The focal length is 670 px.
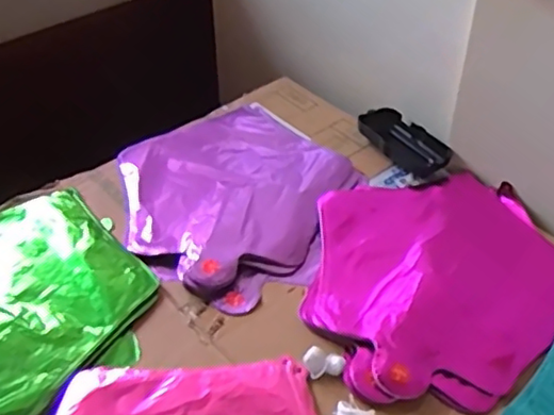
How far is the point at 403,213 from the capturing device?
0.67 m

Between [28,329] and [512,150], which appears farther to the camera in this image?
[512,150]

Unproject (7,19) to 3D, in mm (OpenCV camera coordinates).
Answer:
(-435, -305, 1067)

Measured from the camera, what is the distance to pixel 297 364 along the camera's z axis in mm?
539

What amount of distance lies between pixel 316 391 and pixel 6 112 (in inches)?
31.03

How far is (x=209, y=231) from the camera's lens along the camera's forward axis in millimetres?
637

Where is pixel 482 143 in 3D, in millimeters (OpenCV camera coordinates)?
(208, -66, 679)

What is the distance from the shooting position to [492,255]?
2.044 ft

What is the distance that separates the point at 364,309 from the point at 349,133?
27.2 cm

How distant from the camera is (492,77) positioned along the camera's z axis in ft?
2.08

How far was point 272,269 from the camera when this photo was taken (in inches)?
24.23

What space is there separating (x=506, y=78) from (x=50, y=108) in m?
0.79

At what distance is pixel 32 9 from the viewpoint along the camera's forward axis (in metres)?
1.09

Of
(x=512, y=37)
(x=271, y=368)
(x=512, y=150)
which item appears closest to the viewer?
(x=271, y=368)

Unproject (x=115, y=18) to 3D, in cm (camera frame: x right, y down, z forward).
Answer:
(-26.8, -31.4, 109.6)

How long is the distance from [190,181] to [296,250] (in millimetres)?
145

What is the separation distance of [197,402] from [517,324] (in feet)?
0.89

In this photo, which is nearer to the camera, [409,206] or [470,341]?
[470,341]

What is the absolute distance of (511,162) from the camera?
67.2cm

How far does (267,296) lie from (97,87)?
2.268 feet

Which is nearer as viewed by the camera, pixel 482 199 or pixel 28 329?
pixel 28 329

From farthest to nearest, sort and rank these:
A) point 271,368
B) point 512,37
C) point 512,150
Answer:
point 512,150, point 512,37, point 271,368

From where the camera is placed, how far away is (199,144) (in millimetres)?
750
